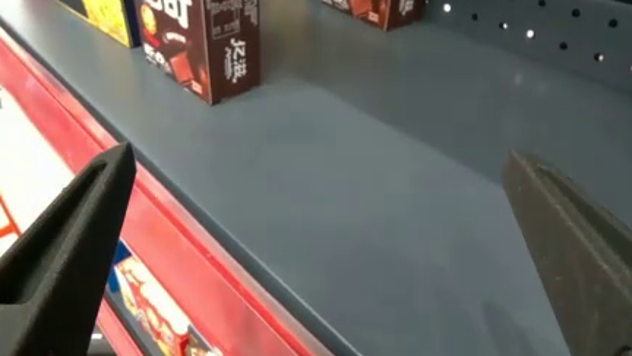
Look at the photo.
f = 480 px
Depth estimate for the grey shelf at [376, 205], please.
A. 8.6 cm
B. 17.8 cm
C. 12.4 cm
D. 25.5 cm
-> D
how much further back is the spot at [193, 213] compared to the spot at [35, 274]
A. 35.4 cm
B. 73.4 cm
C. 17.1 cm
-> C
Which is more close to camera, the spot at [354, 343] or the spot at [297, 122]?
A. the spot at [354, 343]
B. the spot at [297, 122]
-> A
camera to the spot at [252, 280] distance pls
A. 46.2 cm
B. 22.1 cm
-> B
